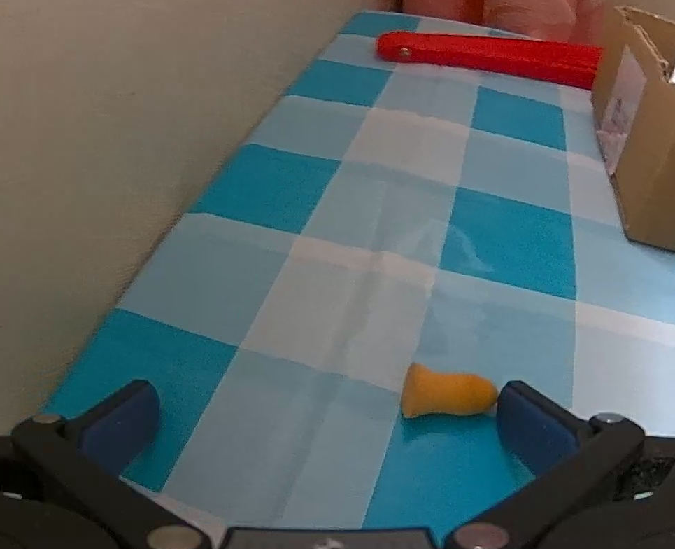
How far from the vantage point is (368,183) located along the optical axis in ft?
0.765

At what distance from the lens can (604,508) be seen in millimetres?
62

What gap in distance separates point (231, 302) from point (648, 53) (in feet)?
0.703

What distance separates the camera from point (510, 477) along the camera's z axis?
0.138 m

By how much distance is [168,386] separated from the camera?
0.158m

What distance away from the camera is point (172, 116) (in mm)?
193

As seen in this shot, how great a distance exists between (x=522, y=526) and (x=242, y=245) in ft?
0.529

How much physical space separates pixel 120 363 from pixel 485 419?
0.393 ft

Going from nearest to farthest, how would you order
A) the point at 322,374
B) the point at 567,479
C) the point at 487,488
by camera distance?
the point at 567,479 → the point at 487,488 → the point at 322,374

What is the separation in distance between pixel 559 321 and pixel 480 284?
0.033 m

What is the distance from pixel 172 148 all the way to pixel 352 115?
11.4cm

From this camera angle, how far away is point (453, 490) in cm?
13.6

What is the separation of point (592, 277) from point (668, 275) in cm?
4.2

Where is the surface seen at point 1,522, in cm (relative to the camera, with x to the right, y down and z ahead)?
(-4.6, 3.5, 5.5)

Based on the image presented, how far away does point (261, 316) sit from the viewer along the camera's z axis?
179mm

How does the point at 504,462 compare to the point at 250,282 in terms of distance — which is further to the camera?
the point at 250,282

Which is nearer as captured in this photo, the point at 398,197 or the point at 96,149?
the point at 96,149

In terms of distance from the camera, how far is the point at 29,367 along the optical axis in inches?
5.63

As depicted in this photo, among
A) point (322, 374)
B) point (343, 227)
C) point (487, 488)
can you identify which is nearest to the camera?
point (487, 488)

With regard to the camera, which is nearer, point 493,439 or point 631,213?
point 493,439

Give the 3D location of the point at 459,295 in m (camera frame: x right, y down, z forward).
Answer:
(0.045, 0.008, 0.187)

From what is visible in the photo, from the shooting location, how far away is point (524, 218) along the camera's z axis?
21.9 centimetres

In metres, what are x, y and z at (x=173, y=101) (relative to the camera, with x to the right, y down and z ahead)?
(-0.064, -0.068, 0.191)
